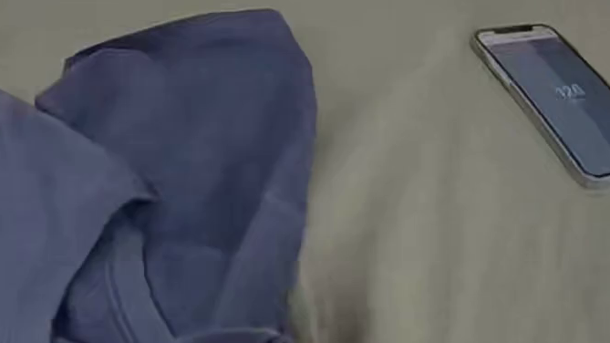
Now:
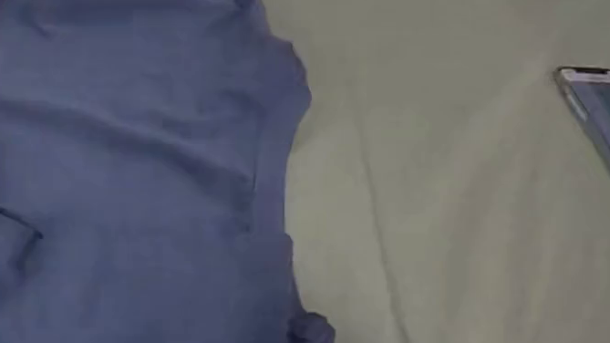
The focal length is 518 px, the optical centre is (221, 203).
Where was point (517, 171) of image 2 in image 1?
[433, 159]
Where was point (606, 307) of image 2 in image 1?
[553, 307]
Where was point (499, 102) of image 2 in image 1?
[409, 83]
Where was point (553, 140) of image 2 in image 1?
[474, 117]
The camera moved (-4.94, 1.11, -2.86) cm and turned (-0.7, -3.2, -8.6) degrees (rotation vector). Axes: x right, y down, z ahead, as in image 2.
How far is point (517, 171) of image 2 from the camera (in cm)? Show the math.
Match in image 1: (433, 159)
Lens distortion: too large to triangulate
Depth: about 27.6 cm
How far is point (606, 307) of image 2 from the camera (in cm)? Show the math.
Match in image 1: (553, 307)
Lens distortion: too large to triangulate
Depth: about 21.0 cm
